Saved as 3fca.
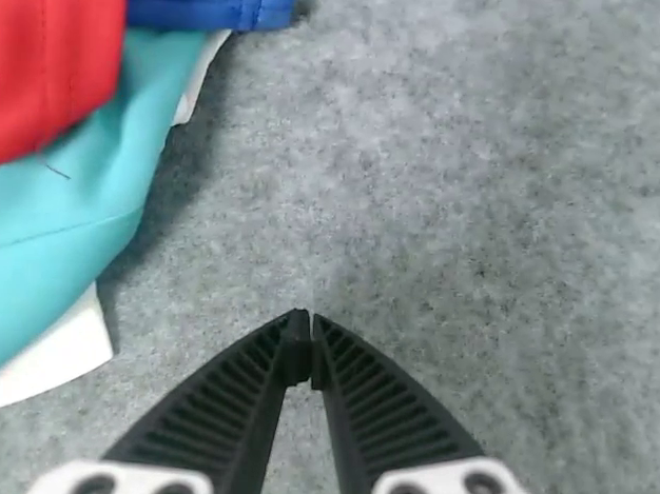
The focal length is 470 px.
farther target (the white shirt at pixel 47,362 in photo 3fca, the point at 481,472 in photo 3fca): the white shirt at pixel 47,362 in photo 3fca
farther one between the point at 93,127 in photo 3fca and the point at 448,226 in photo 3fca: the point at 448,226 in photo 3fca
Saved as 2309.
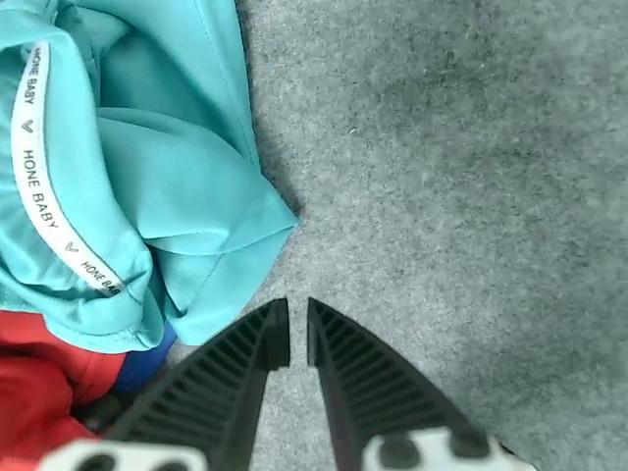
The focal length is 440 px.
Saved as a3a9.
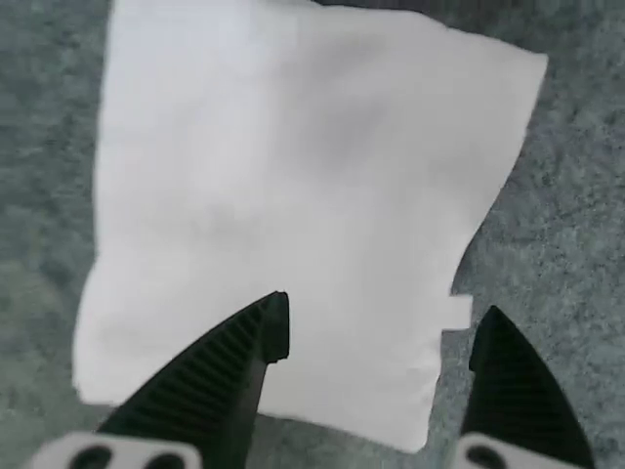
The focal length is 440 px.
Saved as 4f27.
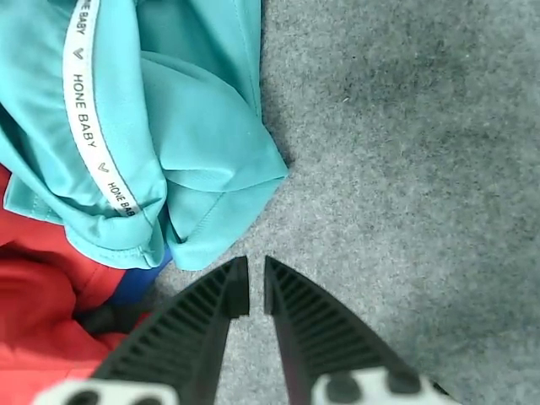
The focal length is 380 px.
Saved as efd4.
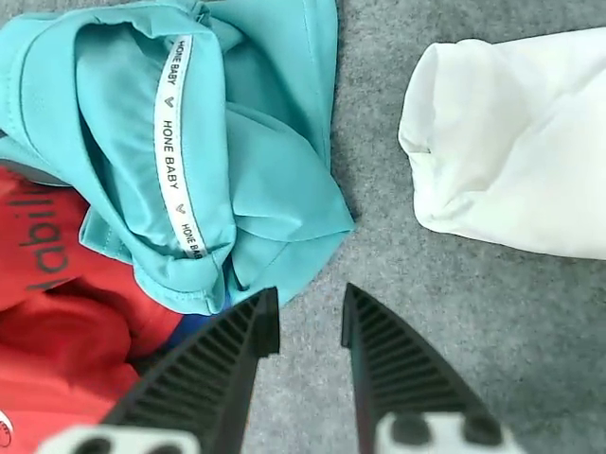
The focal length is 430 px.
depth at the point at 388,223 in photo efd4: 256 mm
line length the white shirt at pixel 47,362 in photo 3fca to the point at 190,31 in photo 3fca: 110 mm
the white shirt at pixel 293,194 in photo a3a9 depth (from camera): 177 mm
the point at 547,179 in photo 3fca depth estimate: 149 mm
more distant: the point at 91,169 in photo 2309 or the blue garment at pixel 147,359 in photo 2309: the blue garment at pixel 147,359 in photo 2309
